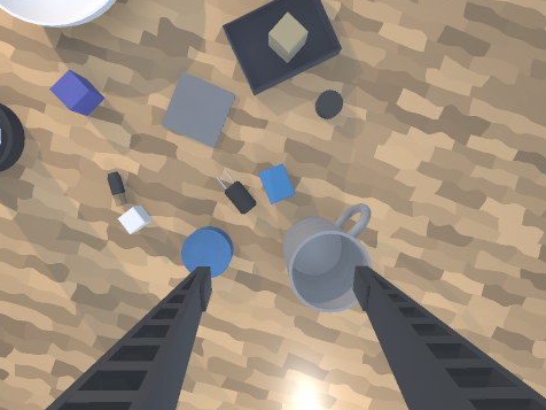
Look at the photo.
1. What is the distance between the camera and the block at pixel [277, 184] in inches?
~13.1 inches
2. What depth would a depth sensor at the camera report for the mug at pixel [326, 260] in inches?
~14.2 inches
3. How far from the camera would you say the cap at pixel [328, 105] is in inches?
~13.0 inches
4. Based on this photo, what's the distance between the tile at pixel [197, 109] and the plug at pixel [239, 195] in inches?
~4.7 inches
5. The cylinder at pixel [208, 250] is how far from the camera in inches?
~13.3 inches
